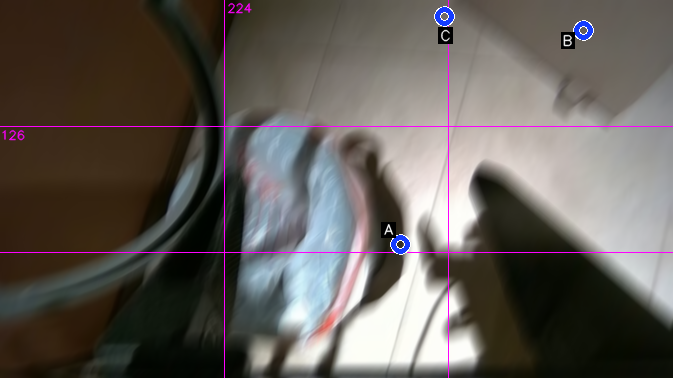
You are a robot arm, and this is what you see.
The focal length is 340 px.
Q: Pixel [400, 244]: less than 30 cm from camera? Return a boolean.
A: false
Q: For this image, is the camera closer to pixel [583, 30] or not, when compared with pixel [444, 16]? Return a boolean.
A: true
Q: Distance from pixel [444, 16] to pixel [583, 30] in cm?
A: 26.3
